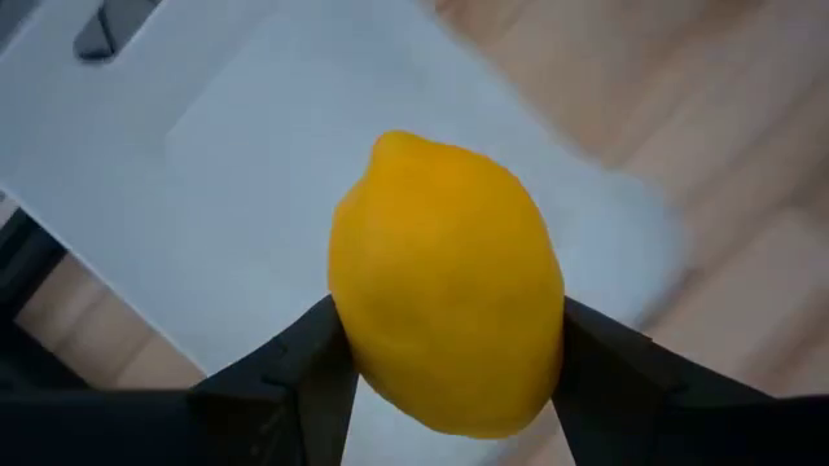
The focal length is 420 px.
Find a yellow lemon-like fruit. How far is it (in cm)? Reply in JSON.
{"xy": [447, 289], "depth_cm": 7.6}
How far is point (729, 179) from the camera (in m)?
0.198
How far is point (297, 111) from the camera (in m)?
0.200
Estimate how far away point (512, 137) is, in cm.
19.9
